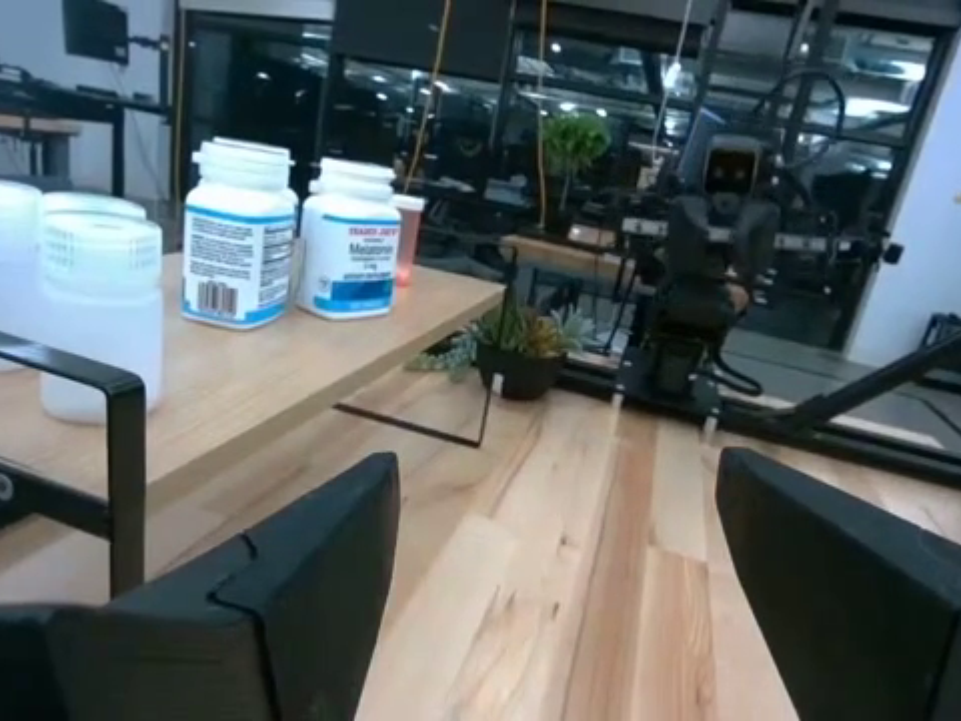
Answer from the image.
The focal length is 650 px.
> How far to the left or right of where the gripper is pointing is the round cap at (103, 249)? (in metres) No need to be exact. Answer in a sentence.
The lateral offset of the round cap at (103, 249) from the gripper fingertips is 0.12 metres left.
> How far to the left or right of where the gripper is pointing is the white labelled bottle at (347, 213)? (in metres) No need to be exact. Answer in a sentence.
The lateral offset of the white labelled bottle at (347, 213) from the gripper fingertips is 0.09 metres left.
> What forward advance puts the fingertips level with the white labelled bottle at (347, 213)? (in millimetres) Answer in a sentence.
Depth-wise, along the approach, the white labelled bottle at (347, 213) lies in front of the fingers by 249 millimetres.
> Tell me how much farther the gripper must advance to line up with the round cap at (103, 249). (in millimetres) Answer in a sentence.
The remaining forward travel before the fingers are even with the round cap at (103, 249) is 88 millimetres.
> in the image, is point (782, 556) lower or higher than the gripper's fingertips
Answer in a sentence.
In the image, point (782, 556) appears lower than the gripper's fingertips.
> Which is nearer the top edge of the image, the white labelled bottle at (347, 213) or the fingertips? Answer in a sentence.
The white labelled bottle at (347, 213) is closer to the top edge than the fingertips.
